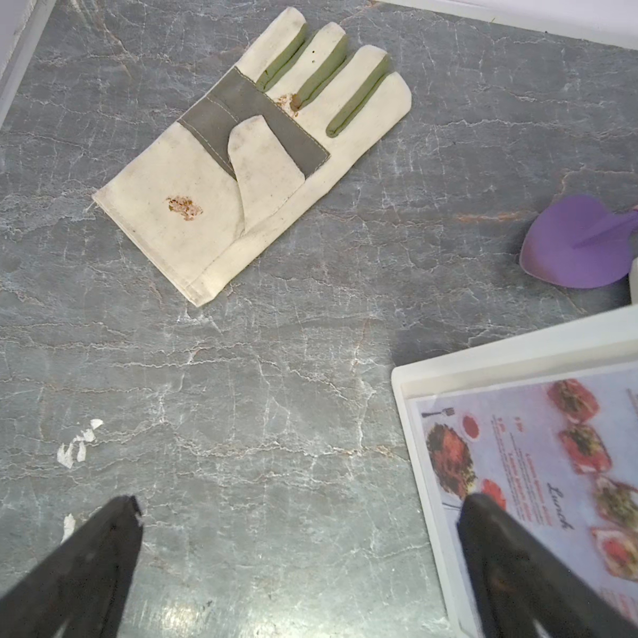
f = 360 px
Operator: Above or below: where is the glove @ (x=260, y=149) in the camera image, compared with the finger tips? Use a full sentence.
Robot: In the camera image, the glove @ (x=260, y=149) is above the finger tips.
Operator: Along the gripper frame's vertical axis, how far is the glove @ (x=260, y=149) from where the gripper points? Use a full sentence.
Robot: The gripper's vertical error to the glove @ (x=260, y=149), expressed in its own frame, is 6.8 cm up.
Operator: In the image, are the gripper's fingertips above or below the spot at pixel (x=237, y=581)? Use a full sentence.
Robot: In the image, the gripper's fingertips are above the spot at pixel (x=237, y=581).
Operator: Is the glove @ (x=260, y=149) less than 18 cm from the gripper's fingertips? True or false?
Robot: false
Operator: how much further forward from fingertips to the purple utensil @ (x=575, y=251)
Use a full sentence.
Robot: Projected onto the approach axis, the distance from the fingertips to the purple utensil @ (x=575, y=251) comes to 20.8 cm.
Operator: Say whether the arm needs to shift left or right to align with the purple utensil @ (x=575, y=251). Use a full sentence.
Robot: For alignment with the purple utensil @ (x=575, y=251), the direction of travel is right.
